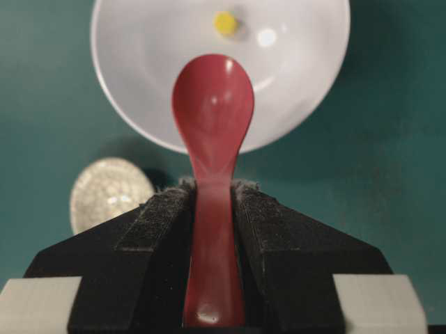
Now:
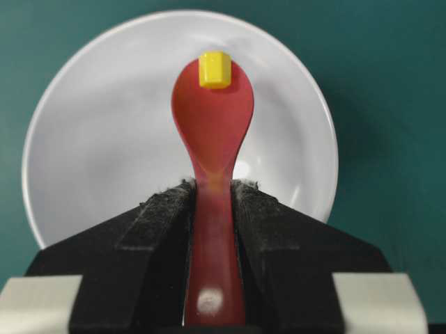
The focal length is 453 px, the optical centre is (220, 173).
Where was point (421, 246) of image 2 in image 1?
[420, 117]
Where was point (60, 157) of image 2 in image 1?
[120, 26]
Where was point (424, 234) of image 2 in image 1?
[424, 108]
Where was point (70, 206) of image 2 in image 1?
[127, 67]
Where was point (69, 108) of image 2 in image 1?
out of view
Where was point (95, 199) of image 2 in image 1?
[147, 64]
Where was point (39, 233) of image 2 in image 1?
[105, 83]
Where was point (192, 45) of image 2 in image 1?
out of view
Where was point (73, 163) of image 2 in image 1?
[130, 33]
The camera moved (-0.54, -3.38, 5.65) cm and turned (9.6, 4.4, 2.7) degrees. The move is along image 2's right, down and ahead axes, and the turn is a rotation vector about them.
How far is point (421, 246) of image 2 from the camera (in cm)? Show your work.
In image 1: (420, 117)
Lens distortion: small
Without the rotation = (420, 117) rotated by (-9.6, -4.4, -2.7) degrees = (377, 186)
Shift in y = 186 - 246 = -60 px
Pixels from centre = 186 - 173 = 13 px
Depth = (focal length * move down - pixels from centre * move ahead) / shift = (453 * (-3.38) - 13 * 5.65) / (-60) = (-1531.14 - 73.45) / (-60) = -1604.59 / (-60) = 26.7 cm
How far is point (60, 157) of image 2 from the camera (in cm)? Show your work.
In image 1: (120, 26)
Lens distortion: small
Without the rotation = (120, 26) rotated by (-9.6, -4.4, -2.7) degrees = (82, 110)
Shift in y = 110 - 157 = -47 px
Pixels from centre = 110 - 173 = -63 px
Depth = (focal length * move down - pixels from centre * move ahead) / shift = (453 * (-3.38) - (-63) * 5.65) / (-47) = (-1531.14 - (-355.95)) / (-47) = -1175.19 / (-47) = 25.0 cm
